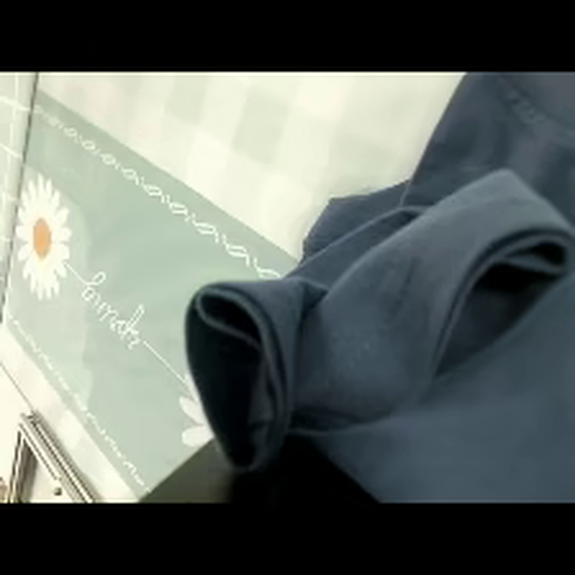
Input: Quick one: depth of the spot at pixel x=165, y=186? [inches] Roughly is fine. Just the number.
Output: 18
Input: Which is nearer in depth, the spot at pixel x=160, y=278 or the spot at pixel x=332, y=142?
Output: spot at pixel x=332, y=142
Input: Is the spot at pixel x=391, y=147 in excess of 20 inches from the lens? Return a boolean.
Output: False
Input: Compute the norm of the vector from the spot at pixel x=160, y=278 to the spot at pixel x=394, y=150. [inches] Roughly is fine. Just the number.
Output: 9
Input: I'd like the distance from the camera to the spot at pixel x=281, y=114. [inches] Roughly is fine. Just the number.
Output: 14
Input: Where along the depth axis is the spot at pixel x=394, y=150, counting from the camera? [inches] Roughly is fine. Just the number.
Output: 12
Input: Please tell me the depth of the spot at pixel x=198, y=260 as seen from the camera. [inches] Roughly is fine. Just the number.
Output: 17
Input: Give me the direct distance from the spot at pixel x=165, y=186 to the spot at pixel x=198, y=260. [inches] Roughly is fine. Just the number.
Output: 3
